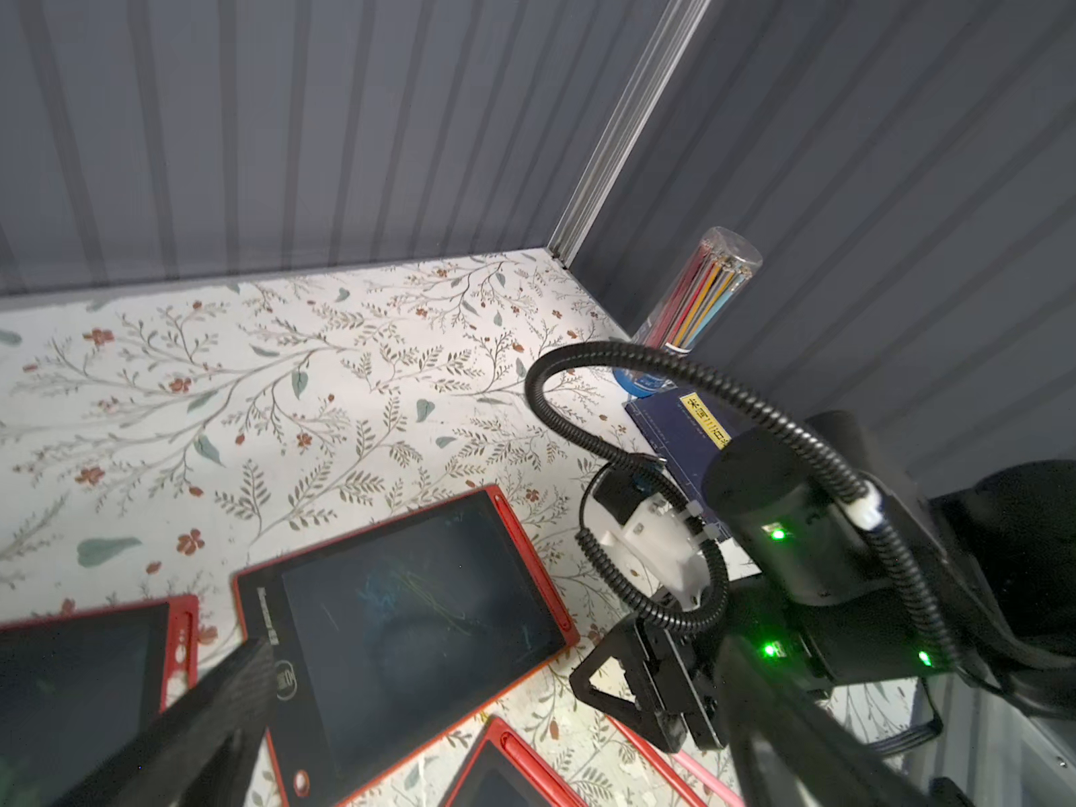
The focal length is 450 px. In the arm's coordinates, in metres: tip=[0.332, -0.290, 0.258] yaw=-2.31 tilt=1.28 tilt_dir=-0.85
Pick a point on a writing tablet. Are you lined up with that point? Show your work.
Writing tablet: at (405, 620)
Where the gripper would land if it went straight down: (344, 802)
Offset right in the picture ≈ 0.021 m
Offset up in the picture ≈ 0.095 m
Picture right, in the arm's axes = (cos(yaw), sin(yaw)) = (cos(-2.31), sin(-2.31)) = (-0.674, -0.739)
Picture up, in the arm's axes = (-sin(yaw), cos(yaw)) = (0.739, -0.674)
Move = offset right × picture right + offset up × picture up = 0.021 × (-0.674, -0.739) + 0.095 × (0.739, -0.674) = (0.056, -0.080) m
Target = tip + move = (0.332, -0.290) + (0.056, -0.080) = (0.388, -0.370) m
Distance to move = √(0.056² + (-0.080)²) = 0.098 m
Lined up (within 0.02 m)? 0.098 ≥ 0.02, so no
